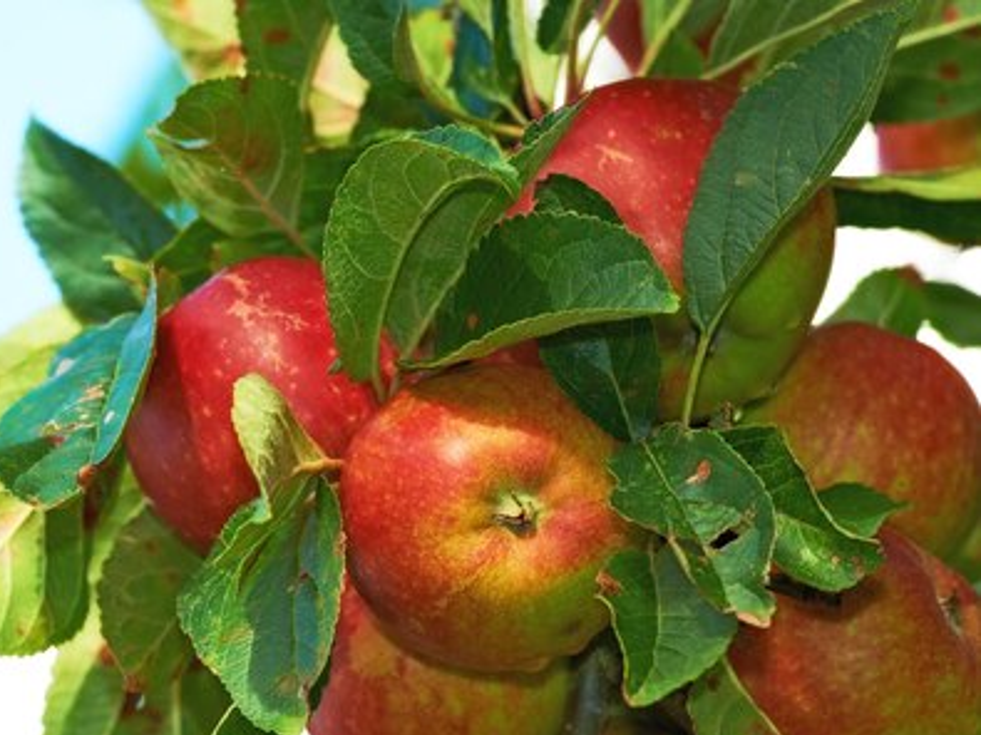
How far is the apple at x=656, y=209 from me, looking through this camera?
(A) 66 centimetres (B) 31 centimetres
(A)
depth from camera for the point at x=358, y=214
(A) 31 centimetres (B) 268 centimetres (C) 64 centimetres (D) 131 centimetres
(C)
How far back from the lens is the leaf stem at x=696, y=376?
(A) 31 centimetres (B) 65 centimetres
(B)
